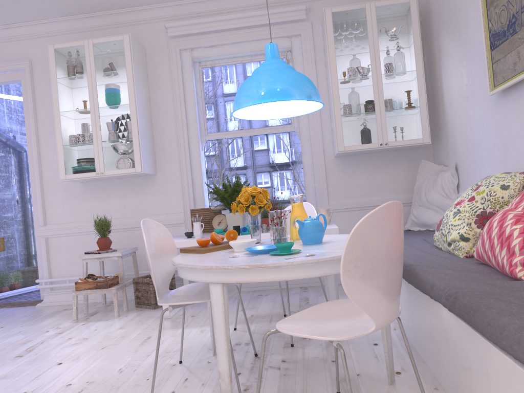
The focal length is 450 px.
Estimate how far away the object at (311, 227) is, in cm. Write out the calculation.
Edge pixels: (295, 222), (326, 222)
Real size ≈ 16.4 cm
Size in the image = 326 - 295 = 31 px
Distance from the camera = focal length × real size / size in the image = 450 × 16.4 / 31 = 238.1 cm
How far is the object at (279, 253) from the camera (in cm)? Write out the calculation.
Edge pixels: (269, 254), (301, 251)
Real size ≈ 14.5 cm
Size in the image = √((301 - 269)² + (254 - 251)²) = 32 px
Distance from the camera = focal length × real size / size in the image = 450 × 14.5 / 32 = 203.9 cm
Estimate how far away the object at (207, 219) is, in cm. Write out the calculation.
Edge pixels: (190, 212), (220, 212)
Real size ≈ 28.4 cm
Size in the image = 220 - 190 = 30 px
Distance from the camera = focal length × real size / size in the image = 450 × 28.4 / 30 = 426.0 cm
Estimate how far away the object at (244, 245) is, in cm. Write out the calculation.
Edge pixels: (228, 243), (256, 241)
Real size ≈ 14.6 cm
Size in the image = √((256 - 228)² + (243 - 241)²) = 28 px
Distance from the camera = focal length × real size / size in the image = 450 × 14.6 / 28 = 234.6 cm
